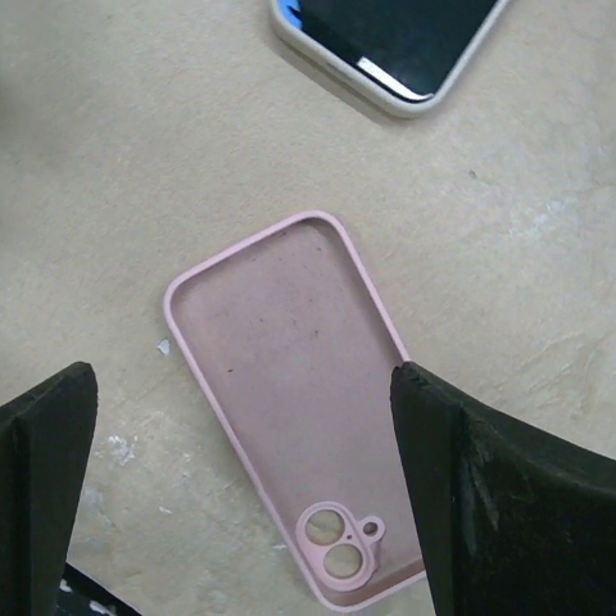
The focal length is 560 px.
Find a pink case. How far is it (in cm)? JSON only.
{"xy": [279, 324], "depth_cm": 21.9}
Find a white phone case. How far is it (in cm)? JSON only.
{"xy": [404, 109], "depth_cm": 20.3}
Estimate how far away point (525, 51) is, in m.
0.214
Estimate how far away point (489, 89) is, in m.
0.215
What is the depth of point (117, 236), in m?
0.215
